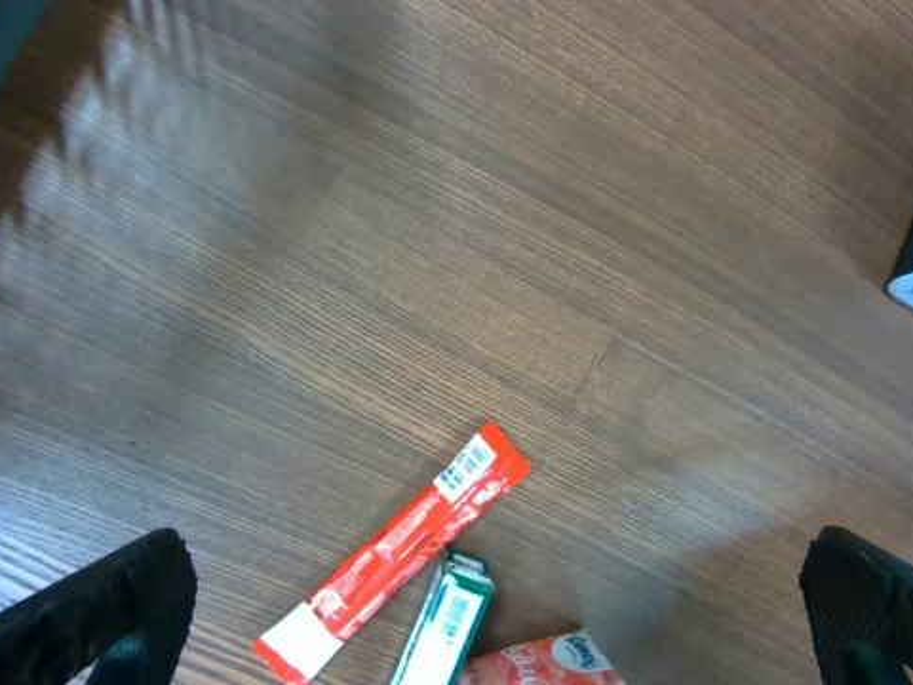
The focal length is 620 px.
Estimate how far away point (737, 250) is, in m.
0.349
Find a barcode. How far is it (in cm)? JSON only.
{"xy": [476, 455], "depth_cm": 31.1}
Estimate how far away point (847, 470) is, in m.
0.366
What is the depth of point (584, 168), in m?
0.329
